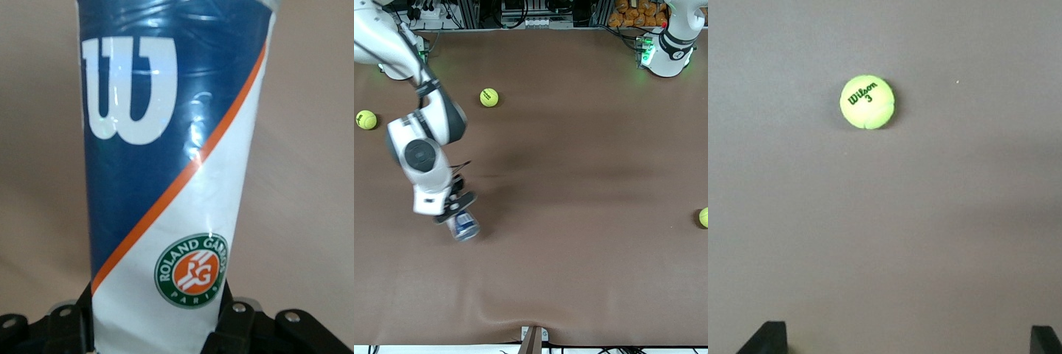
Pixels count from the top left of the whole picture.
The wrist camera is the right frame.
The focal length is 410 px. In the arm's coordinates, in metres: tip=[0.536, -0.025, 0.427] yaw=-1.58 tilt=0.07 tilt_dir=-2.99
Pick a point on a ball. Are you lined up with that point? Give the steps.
Ball: pixel (869, 103)
Where the gripper would land: (924, 187)
Error right in the image ≈ -0.064 m
Error up in the image ≈ 0.115 m
Image right, in the arm's axes = (cos(yaw), sin(yaw)) = (cos(-1.58), sin(-1.58)) = (-0.009, -1.000)
Image up, in the arm's axes = (-sin(yaw), cos(yaw)) = (1.000, -0.009)
Move = error right * image right + error up * image up = -0.064 * (-0.009, -1.000) + 0.115 * (1.000, -0.009) = (0.116, 0.063) m
Target = tip + move = (0.536, -0.025) + (0.116, 0.063) = (0.652, 0.038) m
Length of the move = sqrt(0.116^2 + 0.063^2) = 0.132 m
Lined up (within 0.02 m)? 0.132 >= 0.02, so no
